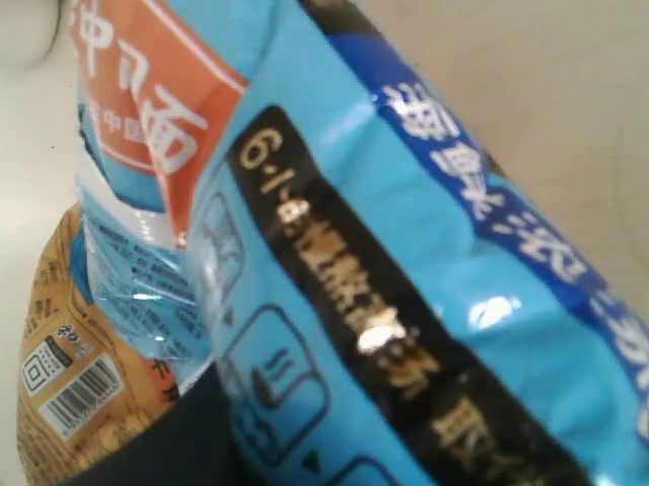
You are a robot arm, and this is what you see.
Depth check: is the surface at (361, 316) in front of the surface at (23, 125) from the camera's point of view? (Y/N)
Answer: Y
What distance is the surface at (16, 35) from the camera at in cm? Digits only.
Answer: 26.6
Is the surface at (84, 383) less than 31 centimetres from the camera? (Y/N)
Answer: Y
Determine the additional camera distance of the surface at (21, 262) over the surface at (476, 42). Use cm. Digits only.
Answer: 24.0
What is the depth value of the surface at (60, 382) in cm? Digits only.
Answer: 18.9
